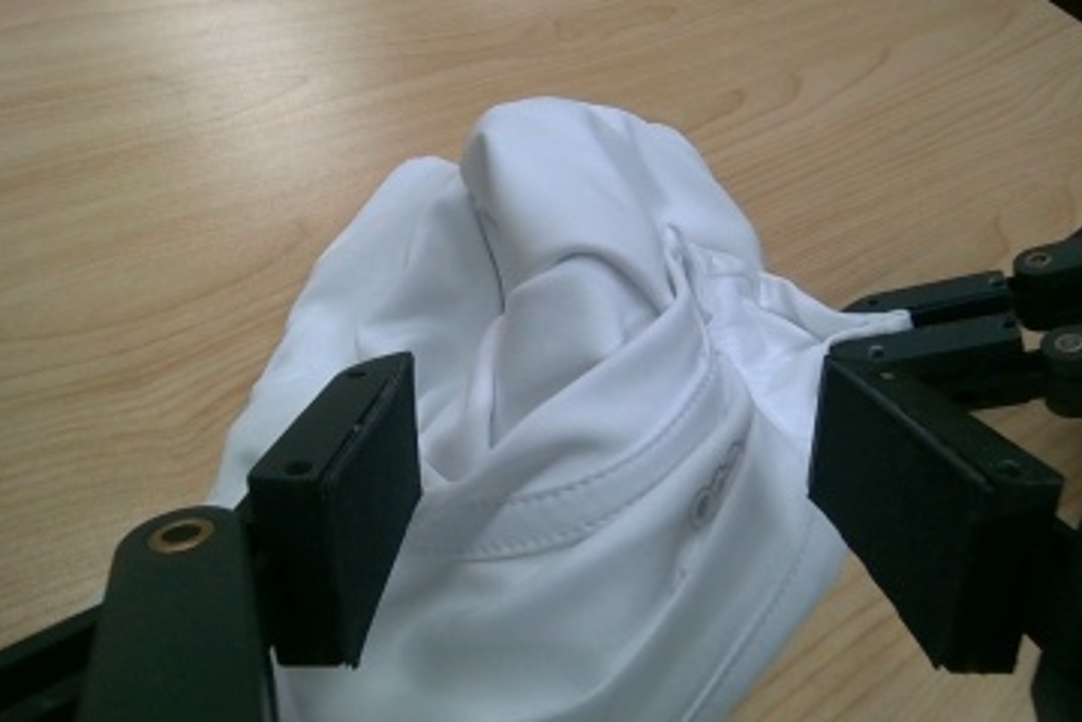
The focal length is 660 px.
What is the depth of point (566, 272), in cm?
12.7
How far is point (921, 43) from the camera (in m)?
0.309
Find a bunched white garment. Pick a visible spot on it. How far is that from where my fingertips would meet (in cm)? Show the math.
Where the fingertips would meet: at (614, 404), depth ≈ 11.4 cm
Bunched white garment: at (584, 377), depth ≈ 10.9 cm
Forward = object depth − fingertip depth = 10.9 − 11.4 = -0.5 cm
Right of the fingertips ≈ -0.5 cm
Down from the fingertips ≈ -0.5 cm
Total distance = √(forward² + right² + down²) = √((-0.5)² + (-0.5)² + (-0.5)²) = 0.9 cm
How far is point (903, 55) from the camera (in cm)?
29.9
